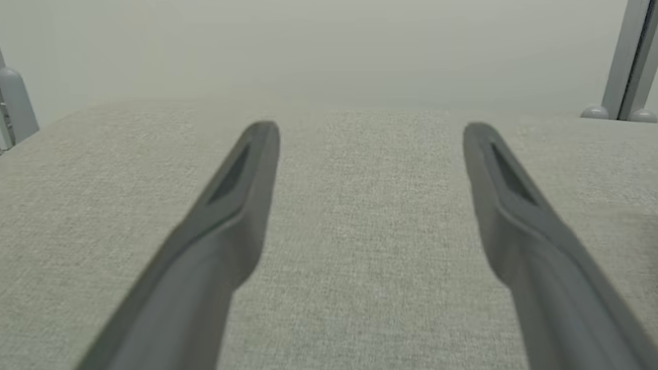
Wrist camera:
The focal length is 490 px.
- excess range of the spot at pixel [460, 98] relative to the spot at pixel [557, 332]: 0.66 meters
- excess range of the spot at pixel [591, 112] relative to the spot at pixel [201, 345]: 0.62 meters
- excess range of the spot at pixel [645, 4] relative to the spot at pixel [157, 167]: 0.21 meters
